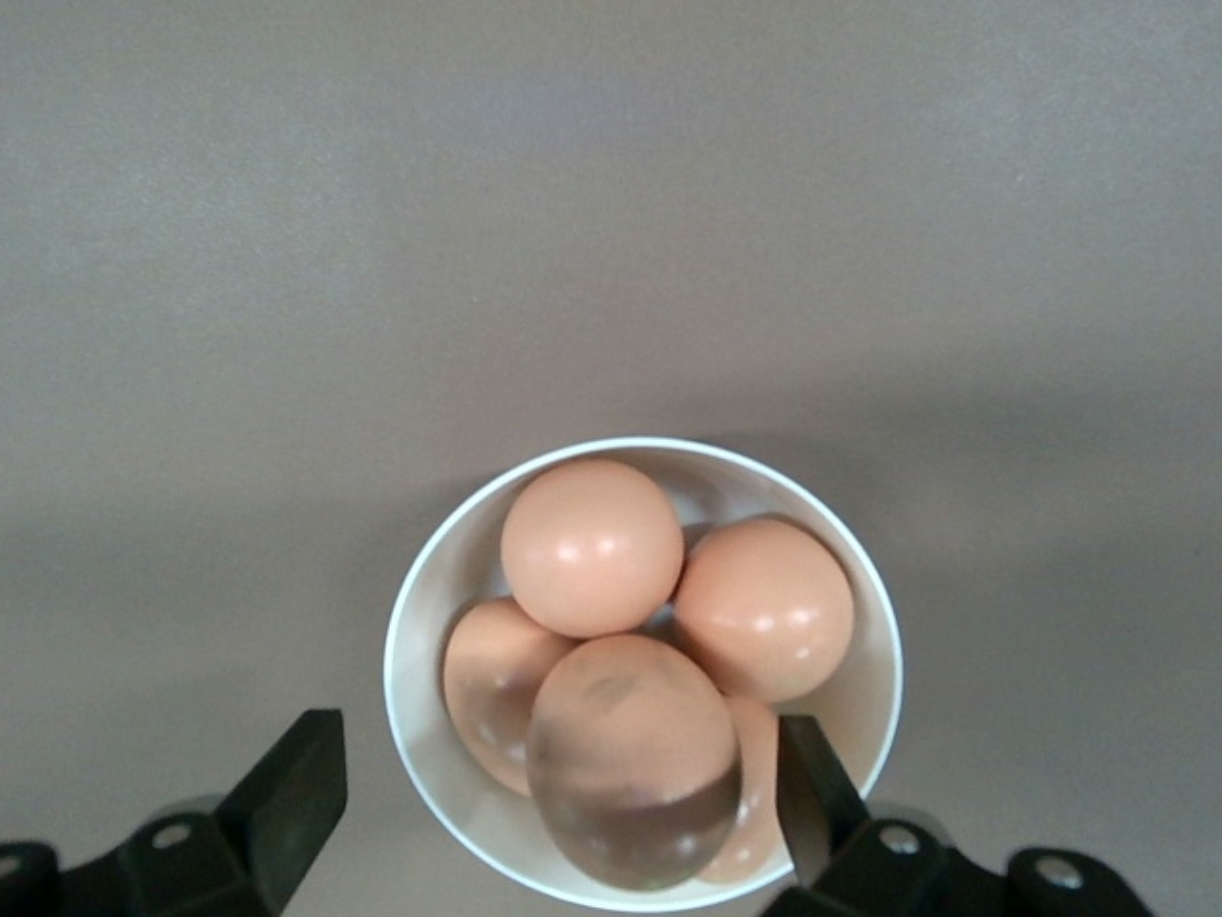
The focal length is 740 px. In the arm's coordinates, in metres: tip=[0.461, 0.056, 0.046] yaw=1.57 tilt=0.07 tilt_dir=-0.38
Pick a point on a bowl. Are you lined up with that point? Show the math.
Bowl: at (426, 650)
Spot straight below the gripper: (566, 730)
Offset right in the image ≈ -0.036 m
Offset up in the image ≈ 0.009 m
Image right, in the arm's axes = (cos(yaw), sin(yaw)) = (cos(1.57), sin(1.57)) = (0.001, 1.000)
Image up, in the arm's axes = (-sin(yaw), cos(yaw)) = (-1.000, 0.001)
Move = offset right × image right + offset up × image up = -0.036 × (0.001, 1.000) + 0.009 × (-1.000, 0.001) = (-0.009, -0.036) m
New position = tip + move = (0.461, 0.056) + (-0.009, -0.036) = (0.452, 0.020) m
Distance to move = √((-0.009)² + (-0.036)²) = 0.037 m
Lined up (within 0.02 m)? 0.037 ≥ 0.02, so no
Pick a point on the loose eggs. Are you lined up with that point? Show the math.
Loose eggs: at (623, 658)
Spot straight below the gripper: (566, 730)
Offset right in the image ≈ 0.013 m
Offset up in the image ≈ 0.022 m
Image right, in the arm's axes = (cos(yaw), sin(yaw)) = (cos(1.57), sin(1.57)) = (0.001, 1.000)
Image up, in the arm's axes = (-sin(yaw), cos(yaw)) = (-1.000, 0.001)
Move = offset right × image right + offset up × image up = 0.013 × (0.001, 1.000) + 0.022 × (-1.000, 0.001) = (-0.022, 0.013) m
New position = tip + move = (0.461, 0.056) + (-0.022, 0.013) = (0.439, 0.069) m
Distance to move = √((-0.022)² + 0.013²) = 0.026 m
Lined up (within 0.02 m)? 0.026 ≥ 0.02, so no
